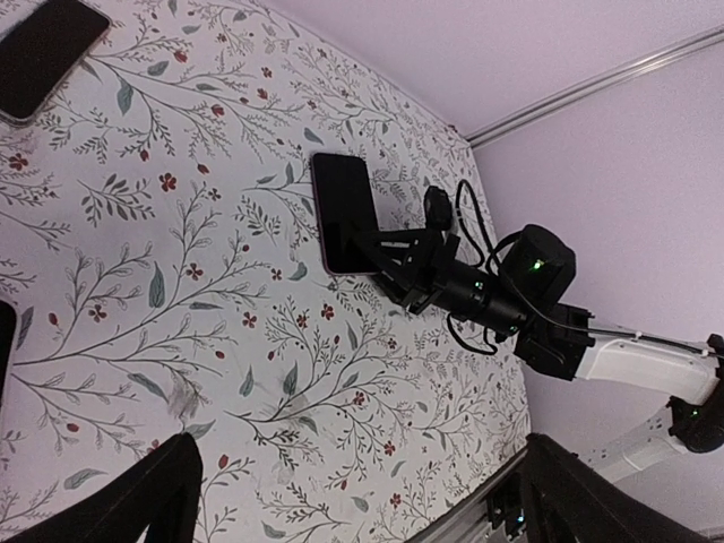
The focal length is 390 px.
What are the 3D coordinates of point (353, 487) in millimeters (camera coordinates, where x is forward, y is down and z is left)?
(341, 218, 5)

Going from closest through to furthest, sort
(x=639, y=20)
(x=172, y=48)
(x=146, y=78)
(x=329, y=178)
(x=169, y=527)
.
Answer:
(x=169, y=527)
(x=146, y=78)
(x=172, y=48)
(x=329, y=178)
(x=639, y=20)

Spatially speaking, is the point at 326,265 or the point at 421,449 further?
the point at 421,449

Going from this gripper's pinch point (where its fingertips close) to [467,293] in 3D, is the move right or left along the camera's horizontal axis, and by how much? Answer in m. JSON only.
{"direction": "right", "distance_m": 0.111}

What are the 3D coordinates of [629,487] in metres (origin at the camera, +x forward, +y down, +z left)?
(0.580, 0.460, -0.566)

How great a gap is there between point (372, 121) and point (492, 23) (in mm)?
294

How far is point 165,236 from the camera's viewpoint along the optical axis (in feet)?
0.909

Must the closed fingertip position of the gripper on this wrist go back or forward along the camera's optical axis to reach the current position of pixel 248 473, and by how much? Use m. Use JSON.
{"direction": "forward", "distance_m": 0.175}

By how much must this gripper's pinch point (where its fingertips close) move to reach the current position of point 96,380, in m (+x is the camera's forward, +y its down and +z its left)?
(0.114, 0.023, 0.174)

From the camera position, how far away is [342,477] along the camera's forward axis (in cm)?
33.5

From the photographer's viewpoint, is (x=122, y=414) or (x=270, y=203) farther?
(x=270, y=203)

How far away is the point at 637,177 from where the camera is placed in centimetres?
65.9

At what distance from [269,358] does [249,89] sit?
28.7cm

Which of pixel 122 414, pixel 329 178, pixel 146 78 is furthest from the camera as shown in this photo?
pixel 329 178

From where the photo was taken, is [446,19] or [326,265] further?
[446,19]

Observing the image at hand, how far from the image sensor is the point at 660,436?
0.359 m

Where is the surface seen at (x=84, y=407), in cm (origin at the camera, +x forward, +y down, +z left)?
(19.6, 9.1, 17.8)

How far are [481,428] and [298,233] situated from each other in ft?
1.381

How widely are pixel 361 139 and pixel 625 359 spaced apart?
437 mm

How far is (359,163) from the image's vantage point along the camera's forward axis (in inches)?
18.75

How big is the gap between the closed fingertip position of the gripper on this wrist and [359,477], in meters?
0.303

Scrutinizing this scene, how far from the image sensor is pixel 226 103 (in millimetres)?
358

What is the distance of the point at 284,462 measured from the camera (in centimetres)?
29.6

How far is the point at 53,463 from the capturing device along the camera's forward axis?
16.7 cm

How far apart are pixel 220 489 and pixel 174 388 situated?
8.5 cm

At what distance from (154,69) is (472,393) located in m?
0.594

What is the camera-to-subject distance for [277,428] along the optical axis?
11.94 inches
